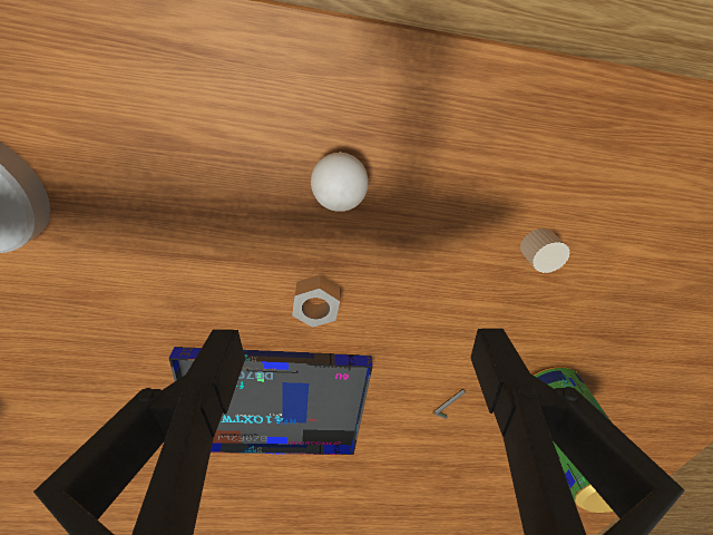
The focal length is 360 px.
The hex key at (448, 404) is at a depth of 0.42m.
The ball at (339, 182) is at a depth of 0.23m.
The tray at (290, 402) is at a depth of 0.41m.
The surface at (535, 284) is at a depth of 0.33m.
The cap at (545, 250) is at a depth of 0.28m.
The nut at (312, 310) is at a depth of 0.32m.
